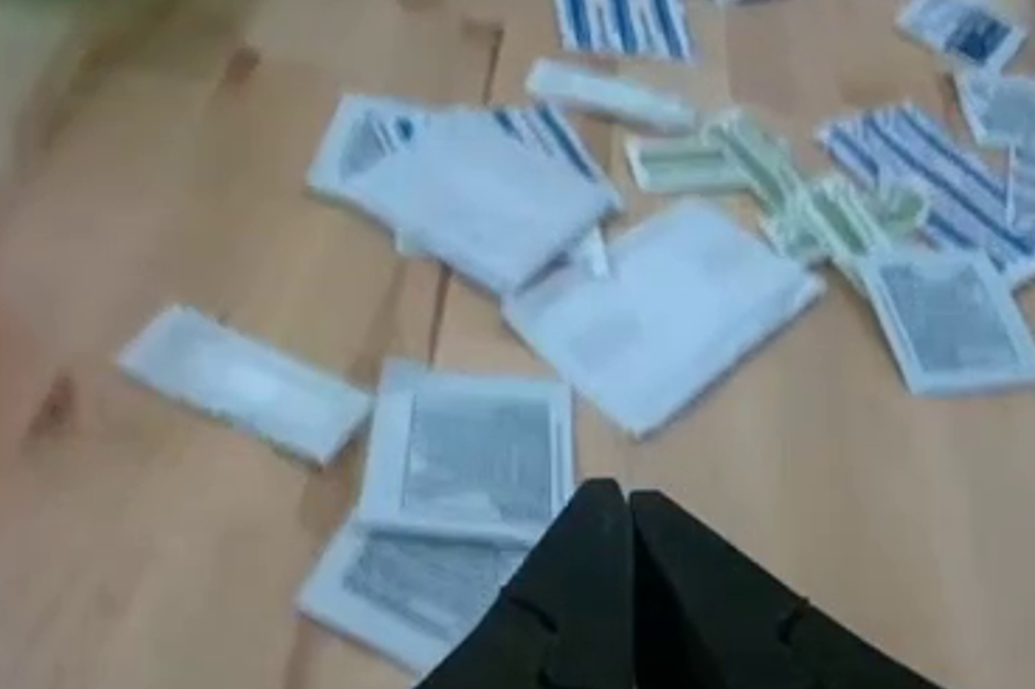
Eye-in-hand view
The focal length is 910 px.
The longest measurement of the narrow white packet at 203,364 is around 0.06 m.
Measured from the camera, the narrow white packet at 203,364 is 0.22 m away.
